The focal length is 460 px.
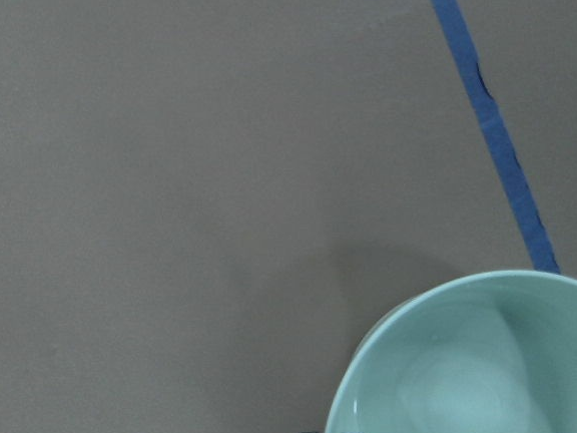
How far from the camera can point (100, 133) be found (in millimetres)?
197

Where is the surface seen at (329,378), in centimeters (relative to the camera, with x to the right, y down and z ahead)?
(1.7, 6.8, 19.7)

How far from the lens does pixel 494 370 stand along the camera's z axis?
192mm

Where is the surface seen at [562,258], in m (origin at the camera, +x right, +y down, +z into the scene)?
(0.118, 0.018, 0.197)

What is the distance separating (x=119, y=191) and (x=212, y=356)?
0.08m

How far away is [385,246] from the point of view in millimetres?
197

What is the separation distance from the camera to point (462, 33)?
197mm

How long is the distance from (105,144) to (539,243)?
189 mm

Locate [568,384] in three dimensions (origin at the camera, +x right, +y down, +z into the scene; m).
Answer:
(0.110, 0.066, 0.180)

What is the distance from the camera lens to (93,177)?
7.76 inches

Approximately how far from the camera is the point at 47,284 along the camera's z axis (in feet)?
0.65

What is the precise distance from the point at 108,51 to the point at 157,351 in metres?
0.13

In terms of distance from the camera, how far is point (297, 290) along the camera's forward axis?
197 millimetres

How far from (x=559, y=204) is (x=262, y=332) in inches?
5.44

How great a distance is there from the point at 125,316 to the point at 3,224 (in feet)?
0.21

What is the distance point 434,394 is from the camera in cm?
19.3

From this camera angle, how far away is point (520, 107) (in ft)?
0.65

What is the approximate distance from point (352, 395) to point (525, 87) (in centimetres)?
15.0
